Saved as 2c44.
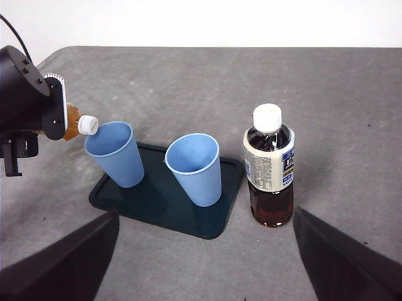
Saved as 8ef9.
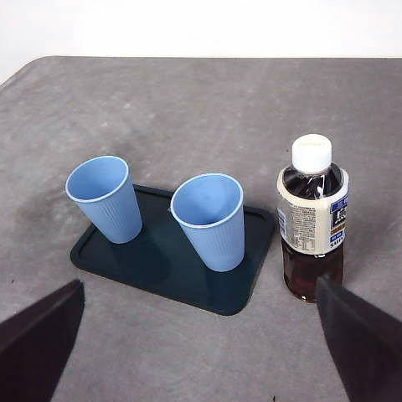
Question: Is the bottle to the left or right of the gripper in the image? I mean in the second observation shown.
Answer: Right.

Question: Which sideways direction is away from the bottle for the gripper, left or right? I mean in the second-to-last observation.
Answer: Left.

